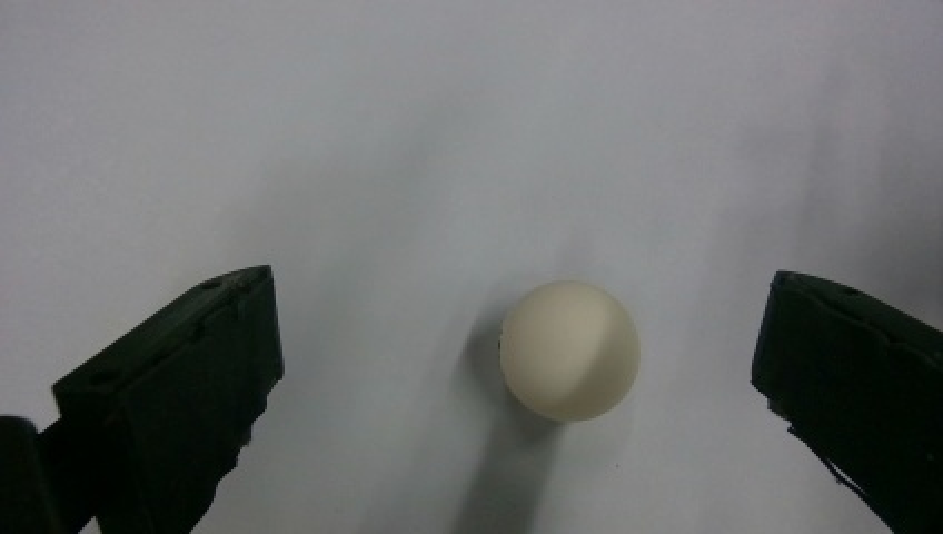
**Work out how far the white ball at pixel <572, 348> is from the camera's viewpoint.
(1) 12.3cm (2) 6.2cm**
1

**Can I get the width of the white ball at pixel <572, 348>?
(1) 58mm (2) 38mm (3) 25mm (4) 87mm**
2

